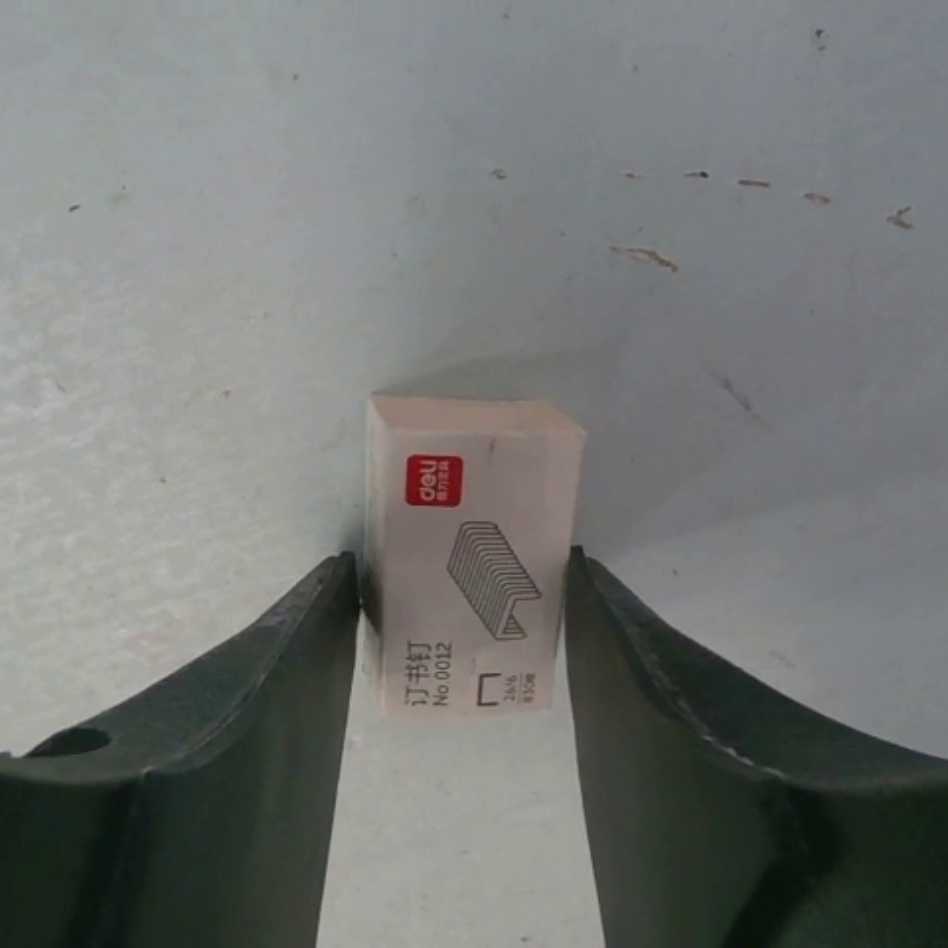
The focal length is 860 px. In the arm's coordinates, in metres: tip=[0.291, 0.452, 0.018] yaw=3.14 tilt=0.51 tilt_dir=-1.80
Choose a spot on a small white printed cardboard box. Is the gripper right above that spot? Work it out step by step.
Small white printed cardboard box: pixel (474, 463)
Going straight down, the gripper lands at: (458, 570)
Error right in the picture ≈ 0.000 m
Error up in the picture ≈ 0.026 m
Picture right, in the arm's axes = (cos(yaw), sin(yaw)) = (cos(3.14), sin(3.14)) = (-1.000, 0.002)
Picture up, in the arm's axes = (-sin(yaw), cos(yaw)) = (-0.002, -1.000)
Move = error right * picture right + error up * picture up = 0.000 * (-1.000, 0.002) + 0.026 * (-0.002, -1.000) = (0.000, -0.026) m
New position = tip + move = (0.291, 0.452) + (0.000, -0.026) = (0.291, 0.426) m
Length of the move = sqrt(0.000^2 + (-0.026)^2) = 0.026 m
Lined up (within 0.02 m)? 0.026 >= 0.02, so no
